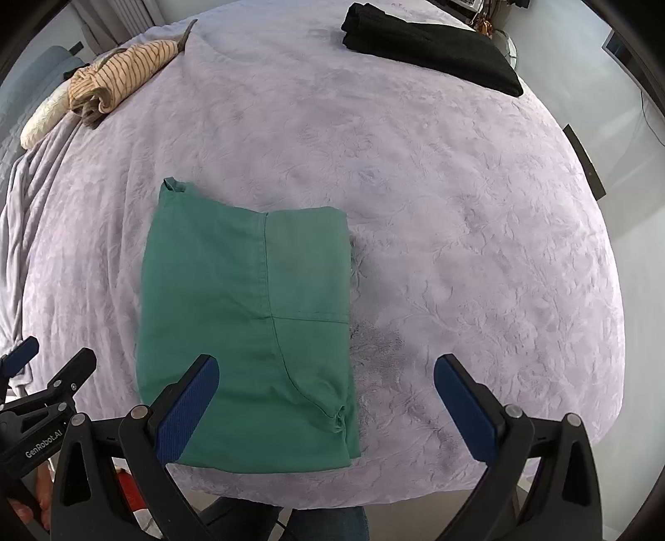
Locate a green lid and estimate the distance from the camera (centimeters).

This photo doesn't show any green lid.

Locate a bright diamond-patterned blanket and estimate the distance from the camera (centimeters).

I'd need a view that shows the bright diamond-patterned blanket, and this one doesn't.

What is the depth value of the lilac embossed blanket located at [457, 217]? Tell me briefly.

Maybe 31.0 centimetres.

Give the pixel coordinates of the green garment.

[245, 325]

depth from camera for the surface at [446, 111]
Tell me briefly.

34.9 centimetres.

How far is the surface at [399, 477] located from the surface at [317, 278]? Tell me briefly.

Somewhere around 26.1 centimetres.

